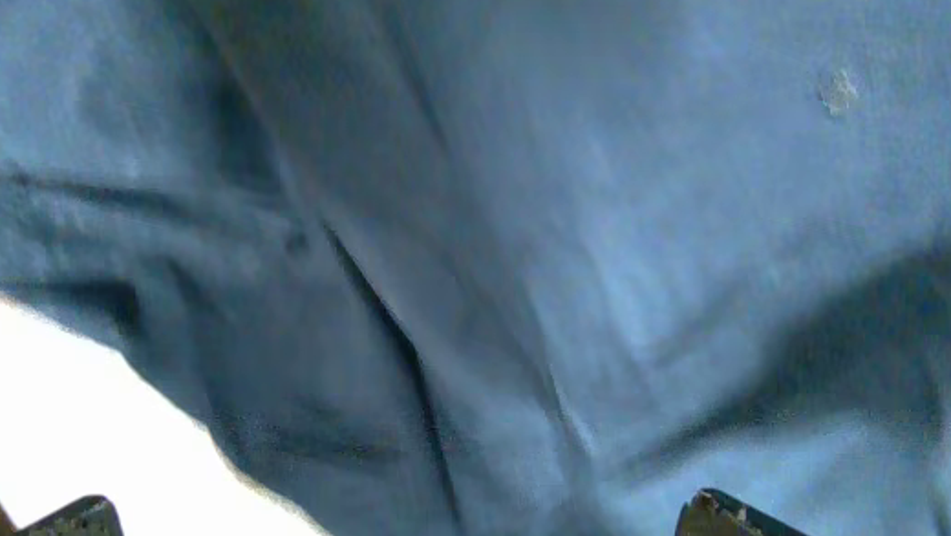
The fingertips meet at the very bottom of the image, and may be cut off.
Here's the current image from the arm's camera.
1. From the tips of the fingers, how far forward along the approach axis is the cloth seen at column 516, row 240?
167 mm
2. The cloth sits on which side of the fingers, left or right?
Right
